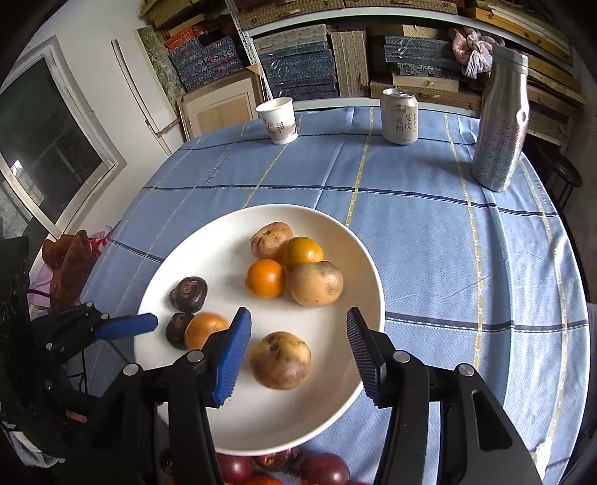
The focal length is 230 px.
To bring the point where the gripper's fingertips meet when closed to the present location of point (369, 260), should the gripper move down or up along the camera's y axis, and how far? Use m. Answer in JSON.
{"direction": "up", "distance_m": 0.031}

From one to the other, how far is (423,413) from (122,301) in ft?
1.34

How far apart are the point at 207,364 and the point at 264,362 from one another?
0.261 feet

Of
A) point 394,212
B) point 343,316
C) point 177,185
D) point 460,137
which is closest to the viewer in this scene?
point 343,316

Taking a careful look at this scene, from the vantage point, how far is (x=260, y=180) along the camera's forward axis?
0.36 meters

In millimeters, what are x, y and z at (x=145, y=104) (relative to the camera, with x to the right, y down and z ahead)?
(-973, -942, 965)

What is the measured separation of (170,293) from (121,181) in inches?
50.47

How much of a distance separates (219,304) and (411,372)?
208mm

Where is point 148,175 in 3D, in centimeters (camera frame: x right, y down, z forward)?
(-96.4, -50.4, 116.7)

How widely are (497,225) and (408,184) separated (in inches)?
5.26

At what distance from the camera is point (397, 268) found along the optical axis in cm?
21.8

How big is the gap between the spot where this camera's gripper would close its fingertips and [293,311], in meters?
0.08

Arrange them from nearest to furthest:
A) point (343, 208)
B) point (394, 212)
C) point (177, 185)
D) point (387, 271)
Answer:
point (387, 271)
point (394, 212)
point (343, 208)
point (177, 185)

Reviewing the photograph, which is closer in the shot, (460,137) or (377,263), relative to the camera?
(377,263)

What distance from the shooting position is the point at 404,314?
189 millimetres

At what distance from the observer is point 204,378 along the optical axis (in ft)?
0.22

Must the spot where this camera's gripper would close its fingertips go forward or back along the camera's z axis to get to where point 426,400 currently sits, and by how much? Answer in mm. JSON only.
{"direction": "back", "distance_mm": 77}

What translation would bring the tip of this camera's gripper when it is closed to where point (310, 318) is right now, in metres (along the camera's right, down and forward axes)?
(0.008, 0.021, 0.070)

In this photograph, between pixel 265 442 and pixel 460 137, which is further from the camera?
pixel 460 137

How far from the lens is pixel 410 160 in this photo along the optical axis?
306mm

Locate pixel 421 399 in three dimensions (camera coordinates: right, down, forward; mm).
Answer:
(37, 44, 53)

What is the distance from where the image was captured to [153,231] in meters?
0.37

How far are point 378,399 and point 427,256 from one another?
189mm

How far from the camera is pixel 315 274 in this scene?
0.613 ft

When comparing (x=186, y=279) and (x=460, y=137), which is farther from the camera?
(x=460, y=137)

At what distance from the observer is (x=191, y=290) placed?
224 mm

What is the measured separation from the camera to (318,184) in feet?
1.05
